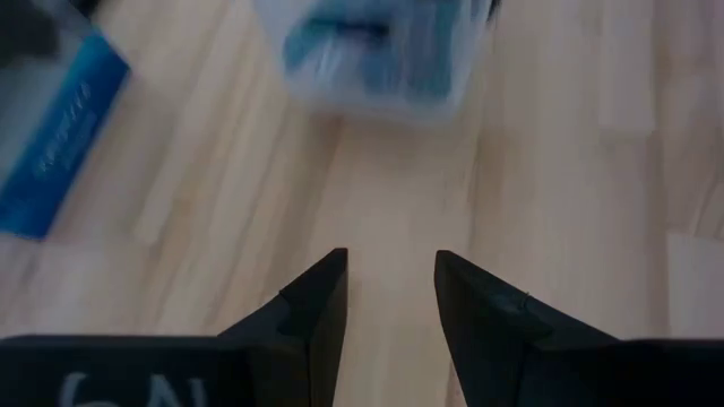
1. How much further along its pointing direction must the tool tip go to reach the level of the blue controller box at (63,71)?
0.20 metres
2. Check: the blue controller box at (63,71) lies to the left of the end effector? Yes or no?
Yes
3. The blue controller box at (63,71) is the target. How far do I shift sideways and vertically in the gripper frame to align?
Left 0.24 metres; up 0.06 metres
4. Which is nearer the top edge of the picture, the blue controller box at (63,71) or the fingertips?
The blue controller box at (63,71)
